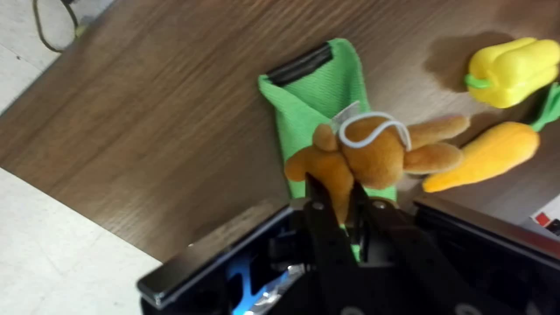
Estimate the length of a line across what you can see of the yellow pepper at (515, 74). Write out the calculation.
True span ≈ 4.9 cm
Edges: (507, 42), (522, 101)
Span in the image = √((522 − 507)² + (101 − 42)²) = 61 px
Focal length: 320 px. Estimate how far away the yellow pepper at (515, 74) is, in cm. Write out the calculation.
Distance from the camera = focal length × true span / span in the image = 320 × 4.9 / 61 = 25.7 cm
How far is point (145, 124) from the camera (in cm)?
23.7
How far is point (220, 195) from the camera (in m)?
0.280
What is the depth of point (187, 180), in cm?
26.6
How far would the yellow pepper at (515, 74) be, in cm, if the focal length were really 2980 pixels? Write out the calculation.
Distance from the camera = focal length × true span / span in the image = 2980 × 4.9 / 61 = 239.4 cm
